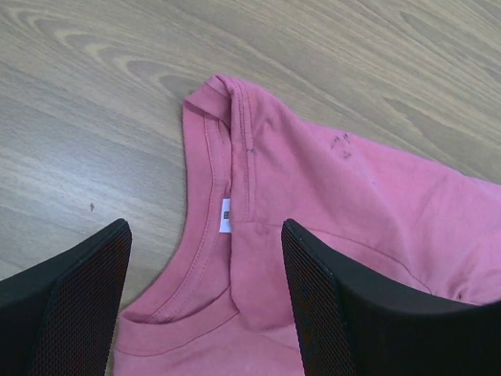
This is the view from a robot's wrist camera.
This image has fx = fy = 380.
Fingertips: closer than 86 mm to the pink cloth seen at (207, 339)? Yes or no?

no

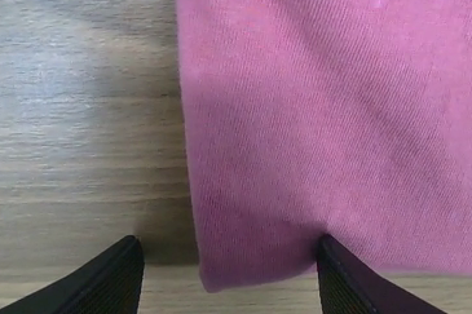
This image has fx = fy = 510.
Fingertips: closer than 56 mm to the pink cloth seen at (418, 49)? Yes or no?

no

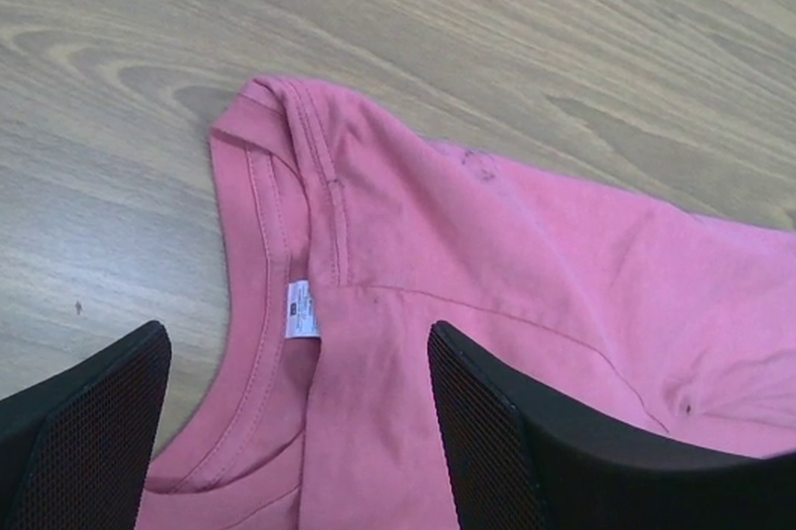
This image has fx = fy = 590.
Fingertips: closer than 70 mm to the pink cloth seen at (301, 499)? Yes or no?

no

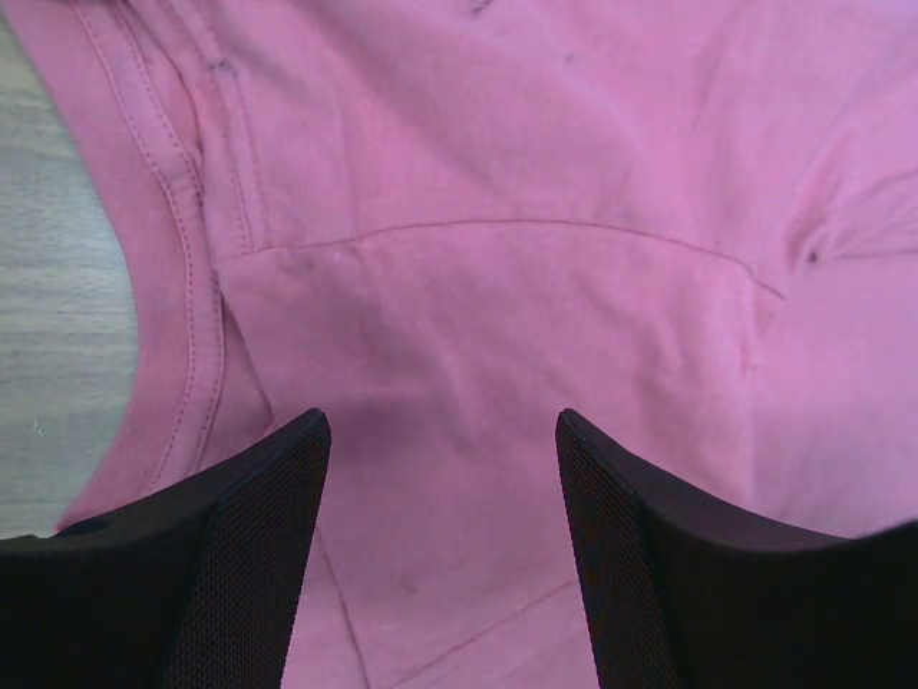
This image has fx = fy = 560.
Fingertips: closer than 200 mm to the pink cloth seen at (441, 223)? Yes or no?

yes

